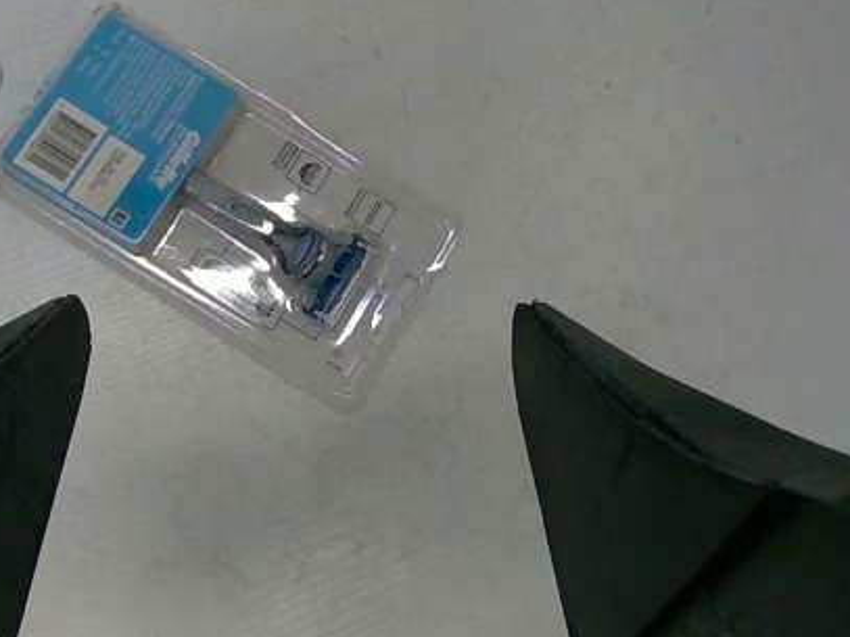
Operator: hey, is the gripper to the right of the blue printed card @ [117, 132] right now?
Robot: yes
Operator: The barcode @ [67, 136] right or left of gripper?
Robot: left
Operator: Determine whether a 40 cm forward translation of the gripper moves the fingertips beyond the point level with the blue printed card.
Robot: yes
